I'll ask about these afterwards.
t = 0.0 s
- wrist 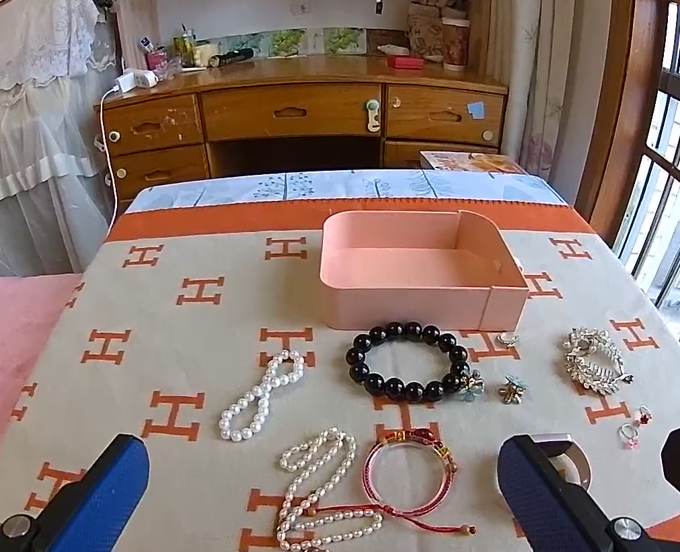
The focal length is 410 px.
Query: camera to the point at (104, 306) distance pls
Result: The scene depth at the point at (104, 306) is 0.387 m.
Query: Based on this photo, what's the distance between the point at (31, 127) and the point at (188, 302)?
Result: The distance of the point at (31, 127) from the point at (188, 302) is about 1.075 m.
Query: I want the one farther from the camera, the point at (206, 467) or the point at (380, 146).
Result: Seen from the camera, of the point at (206, 467) and the point at (380, 146) the further one is the point at (380, 146).
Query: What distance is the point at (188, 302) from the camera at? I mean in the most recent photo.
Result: The point at (188, 302) sits 0.390 m from the camera.
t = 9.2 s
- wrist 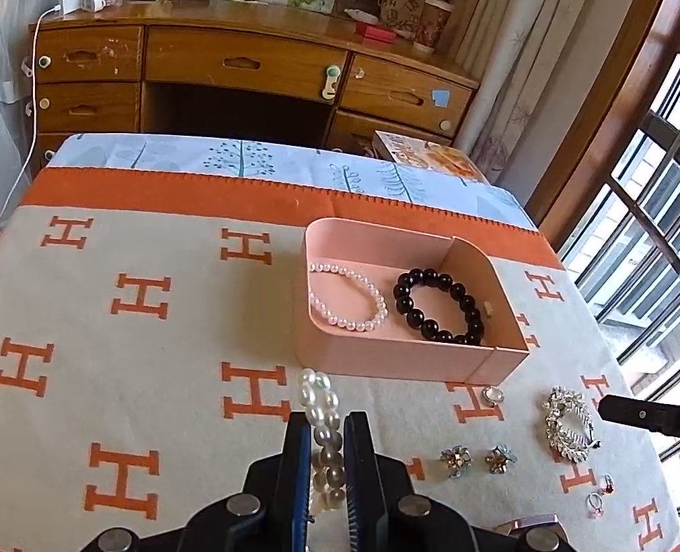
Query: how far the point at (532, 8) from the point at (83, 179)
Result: As the crow flies, the point at (532, 8) to the point at (83, 179) is 1.036 m.
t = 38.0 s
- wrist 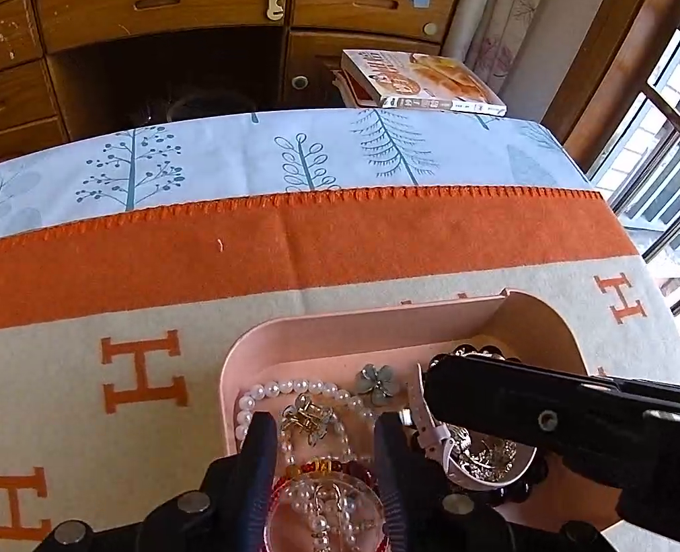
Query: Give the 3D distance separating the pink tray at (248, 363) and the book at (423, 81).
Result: A straight line from the pink tray at (248, 363) to the book at (423, 81) would be 0.601 m long.
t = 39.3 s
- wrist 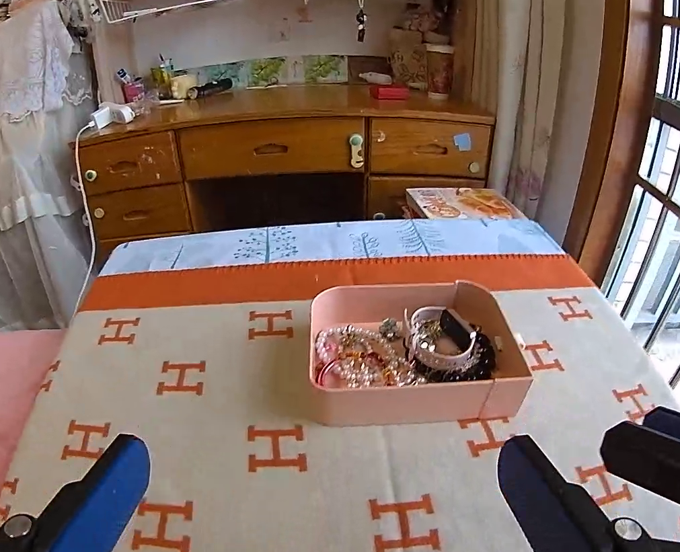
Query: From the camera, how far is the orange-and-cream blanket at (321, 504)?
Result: Looking through the camera, the orange-and-cream blanket at (321, 504) is about 0.261 m away.
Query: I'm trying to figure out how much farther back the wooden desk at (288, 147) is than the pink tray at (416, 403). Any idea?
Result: With the pink tray at (416, 403) set to zero depth, the wooden desk at (288, 147) sits at 0.740 m.
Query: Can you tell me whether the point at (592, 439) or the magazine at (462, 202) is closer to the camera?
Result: Looking at the point at (592, 439) and the magazine at (462, 202), what sits nearer the lens is the point at (592, 439).
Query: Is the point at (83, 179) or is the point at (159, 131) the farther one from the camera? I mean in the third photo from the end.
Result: Between the point at (83, 179) and the point at (159, 131), the object deeper in the scene is the point at (159, 131).
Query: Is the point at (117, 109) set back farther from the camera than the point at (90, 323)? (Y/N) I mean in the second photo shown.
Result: Y
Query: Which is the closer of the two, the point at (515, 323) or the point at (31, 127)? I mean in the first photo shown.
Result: Looking at the point at (515, 323) and the point at (31, 127), the camera sits closer to the point at (515, 323).
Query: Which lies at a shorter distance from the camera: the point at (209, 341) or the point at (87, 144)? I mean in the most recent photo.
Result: Of the point at (209, 341) and the point at (87, 144), the one in front from the camera's view is the point at (209, 341).
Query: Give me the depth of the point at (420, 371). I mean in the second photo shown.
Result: The estimated depth of the point at (420, 371) from the camera is 0.305 m.
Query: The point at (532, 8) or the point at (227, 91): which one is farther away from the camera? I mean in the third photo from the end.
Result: Between the point at (532, 8) and the point at (227, 91), the greater distance from the camera belongs to the point at (227, 91).
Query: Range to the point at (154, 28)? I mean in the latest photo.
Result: The z-distance from the camera to the point at (154, 28) is 1.247 m.
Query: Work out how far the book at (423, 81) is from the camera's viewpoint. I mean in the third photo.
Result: The book at (423, 81) lies at roughly 0.624 m from the camera.
